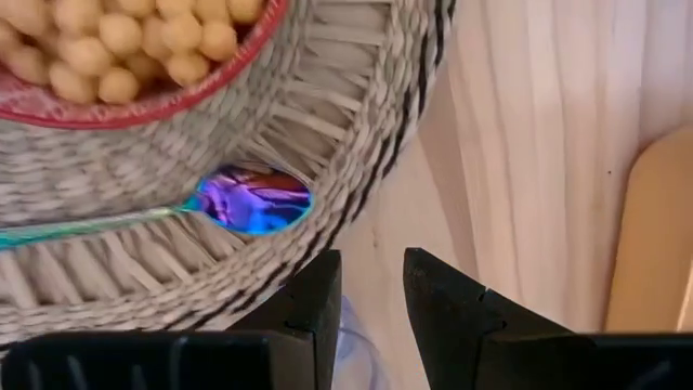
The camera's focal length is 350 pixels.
Question: Am I right that the blue spoon at 252,200 is closer to the camera than the spot at pixel 384,275, or not? Answer yes or no.
Answer: Yes.

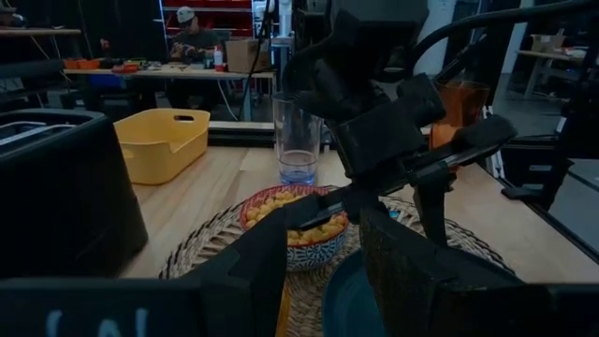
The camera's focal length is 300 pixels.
Question: Am I right that the cereal bowl at 315,247 is closer to the camera than the spot at pixel 169,254, or not? Answer yes or no.
Answer: Yes.

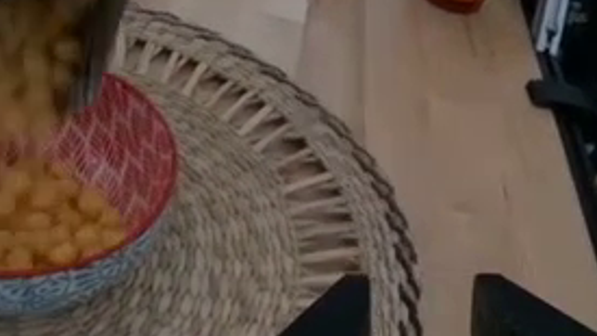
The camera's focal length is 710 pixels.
Question: Am I right that the spot at pixel 200,256 is closer to the camera than the small patterned bowl at 9,189, or not? Answer yes or no.
Answer: No.

